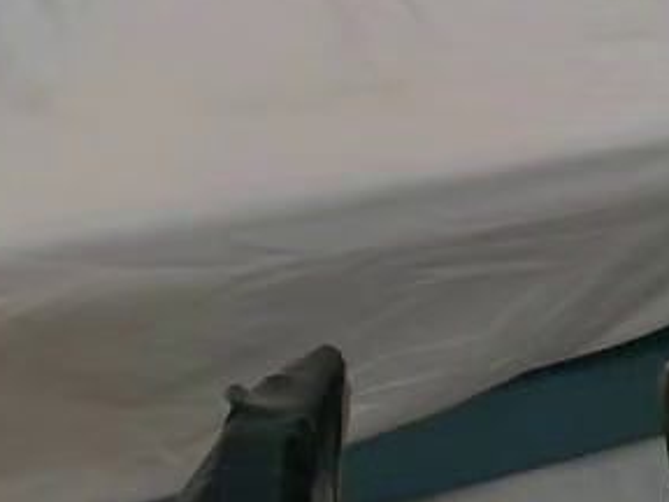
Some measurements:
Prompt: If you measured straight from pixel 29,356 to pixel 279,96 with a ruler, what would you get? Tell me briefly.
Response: About 21.6 cm.

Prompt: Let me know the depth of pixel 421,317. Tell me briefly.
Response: 62.8 cm, roughly.

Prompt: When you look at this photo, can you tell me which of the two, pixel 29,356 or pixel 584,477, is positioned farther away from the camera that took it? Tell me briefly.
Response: Pixel 584,477 sits farther back.

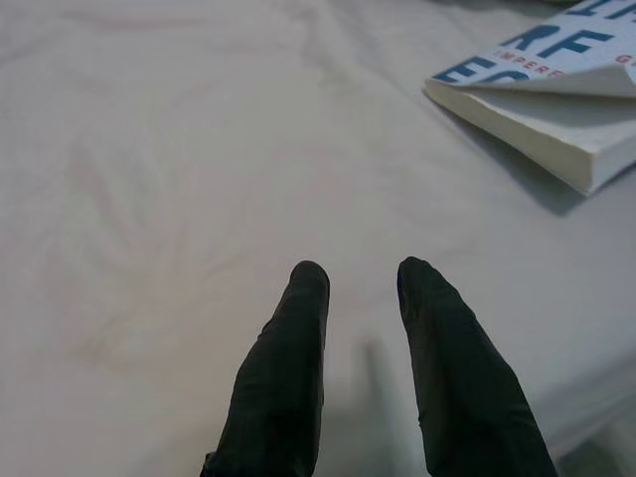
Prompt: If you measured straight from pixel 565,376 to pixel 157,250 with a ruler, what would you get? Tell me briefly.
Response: About 22.3 cm.

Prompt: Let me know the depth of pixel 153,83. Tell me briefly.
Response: 32.9 cm, roughly.

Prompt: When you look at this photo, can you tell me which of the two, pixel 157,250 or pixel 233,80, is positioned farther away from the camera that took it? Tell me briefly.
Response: Pixel 233,80 sits farther back.

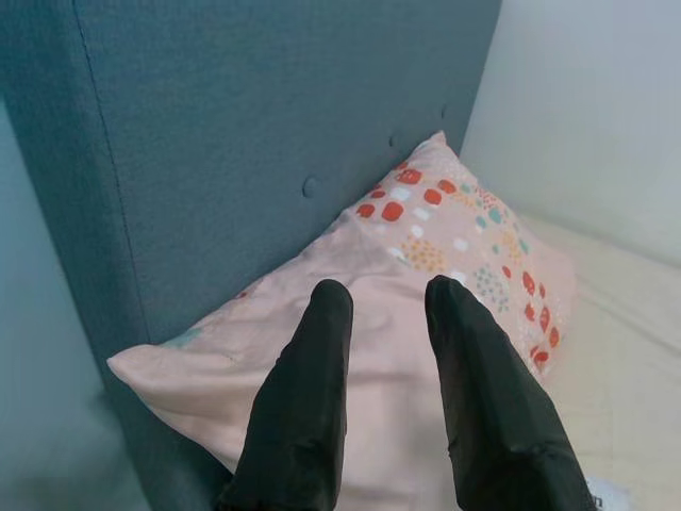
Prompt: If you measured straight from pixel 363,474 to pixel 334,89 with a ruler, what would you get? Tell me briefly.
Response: About 33.9 cm.

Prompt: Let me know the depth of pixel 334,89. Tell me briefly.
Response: 42.2 cm, roughly.

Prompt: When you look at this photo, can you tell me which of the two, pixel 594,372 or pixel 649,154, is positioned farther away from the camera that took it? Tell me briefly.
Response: Pixel 649,154 sits farther back.

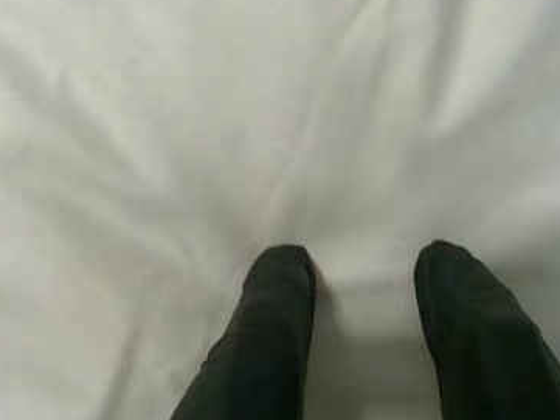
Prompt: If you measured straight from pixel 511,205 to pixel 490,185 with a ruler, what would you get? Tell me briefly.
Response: About 0.5 cm.

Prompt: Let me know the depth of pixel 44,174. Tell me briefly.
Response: 10.8 cm, roughly.

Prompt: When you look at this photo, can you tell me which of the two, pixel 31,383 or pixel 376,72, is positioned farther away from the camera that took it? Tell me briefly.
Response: Pixel 31,383 sits farther back.

